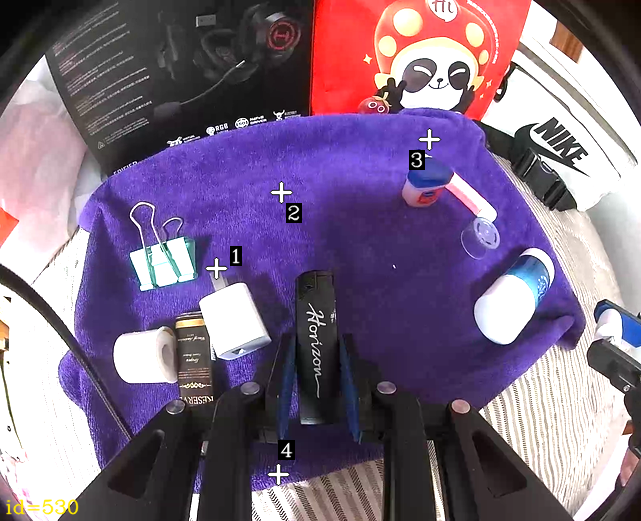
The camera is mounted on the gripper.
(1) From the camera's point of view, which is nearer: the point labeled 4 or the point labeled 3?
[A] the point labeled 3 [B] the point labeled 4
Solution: B
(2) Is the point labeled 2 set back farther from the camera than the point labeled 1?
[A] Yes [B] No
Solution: A
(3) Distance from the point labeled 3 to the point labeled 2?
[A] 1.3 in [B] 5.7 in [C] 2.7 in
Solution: B
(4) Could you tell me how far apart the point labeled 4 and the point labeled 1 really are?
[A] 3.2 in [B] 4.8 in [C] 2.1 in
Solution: B
